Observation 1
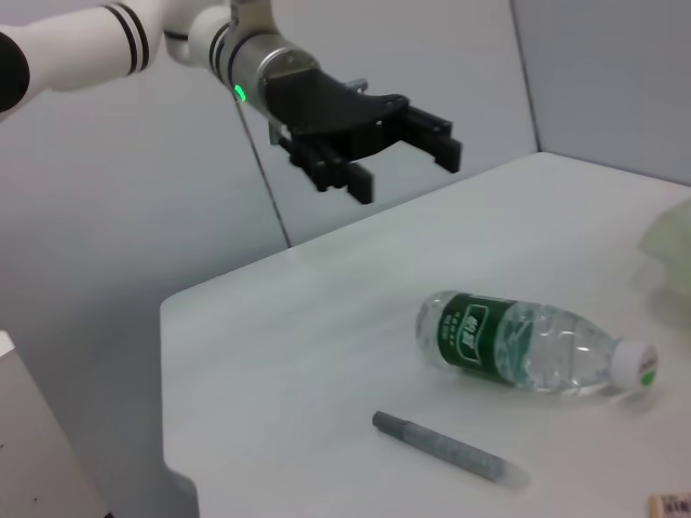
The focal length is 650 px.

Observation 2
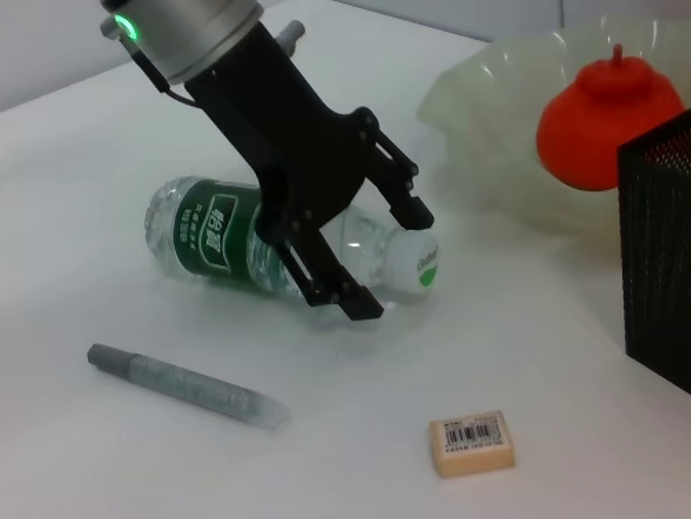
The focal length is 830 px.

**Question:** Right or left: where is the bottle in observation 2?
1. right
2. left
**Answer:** 2

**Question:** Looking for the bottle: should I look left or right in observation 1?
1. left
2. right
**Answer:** 2

